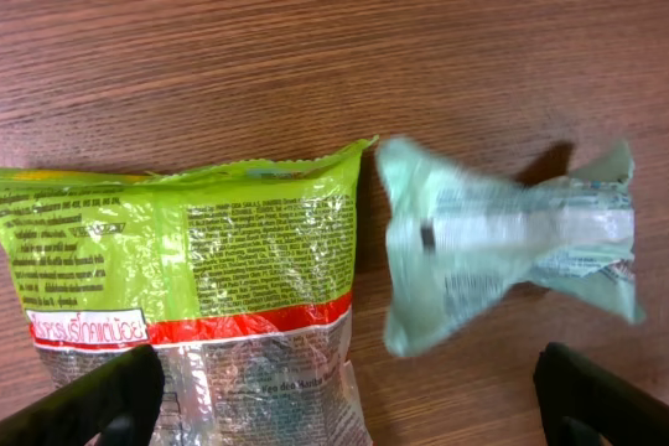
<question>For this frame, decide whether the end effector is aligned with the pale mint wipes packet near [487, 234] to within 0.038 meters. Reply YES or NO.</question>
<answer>NO</answer>
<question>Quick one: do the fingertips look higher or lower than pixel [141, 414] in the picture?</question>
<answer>higher</answer>
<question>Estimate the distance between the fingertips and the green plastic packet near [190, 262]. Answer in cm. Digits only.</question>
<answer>6.7</answer>
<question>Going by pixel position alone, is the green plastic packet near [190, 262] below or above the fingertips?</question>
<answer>above</answer>
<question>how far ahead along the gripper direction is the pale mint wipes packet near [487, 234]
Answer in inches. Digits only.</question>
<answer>2.7</answer>
